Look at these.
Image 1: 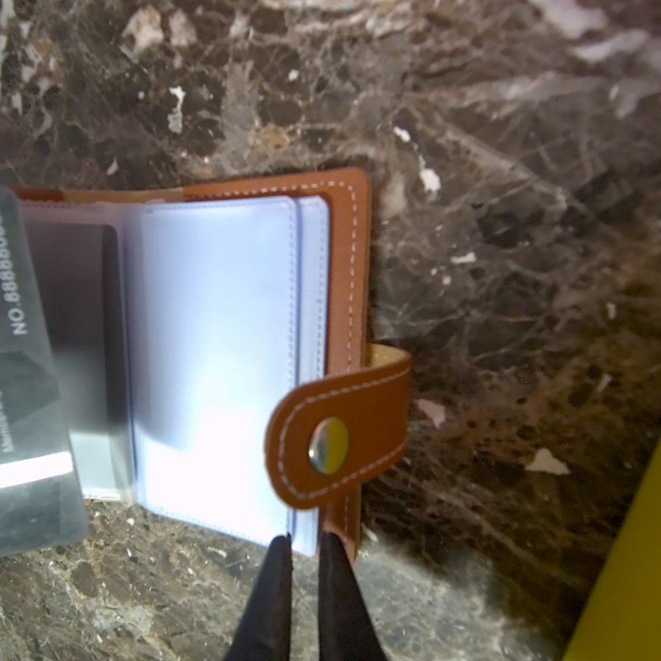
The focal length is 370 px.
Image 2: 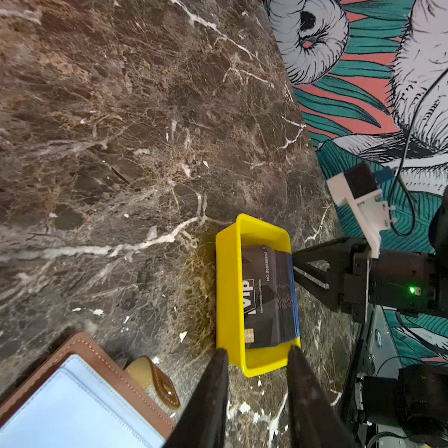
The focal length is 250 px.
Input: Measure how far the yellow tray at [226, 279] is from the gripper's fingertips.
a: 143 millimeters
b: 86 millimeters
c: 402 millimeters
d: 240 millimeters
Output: a
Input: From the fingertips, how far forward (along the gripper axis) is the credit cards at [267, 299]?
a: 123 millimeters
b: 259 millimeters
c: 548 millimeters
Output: a
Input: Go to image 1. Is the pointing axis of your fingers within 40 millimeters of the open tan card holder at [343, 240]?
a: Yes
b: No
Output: b
